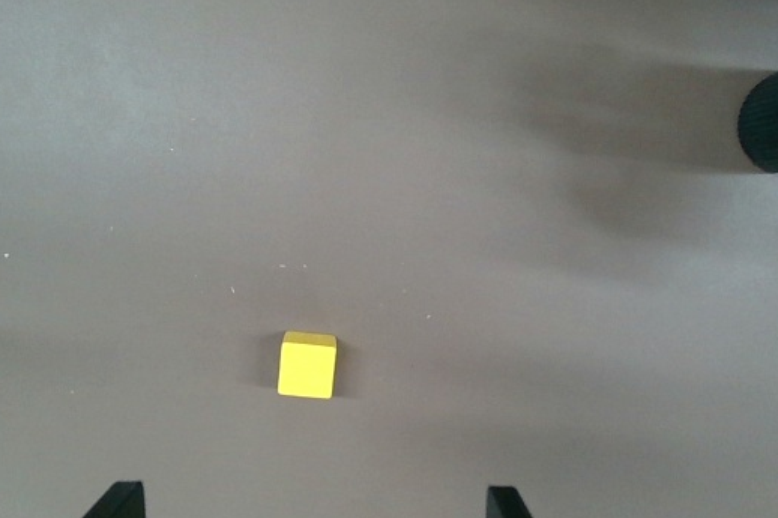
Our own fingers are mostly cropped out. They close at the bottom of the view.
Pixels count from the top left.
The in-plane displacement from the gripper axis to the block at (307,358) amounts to 3.4 centimeters to the left and 4.6 centimeters down.
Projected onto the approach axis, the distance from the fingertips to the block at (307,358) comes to 36.8 centimeters.
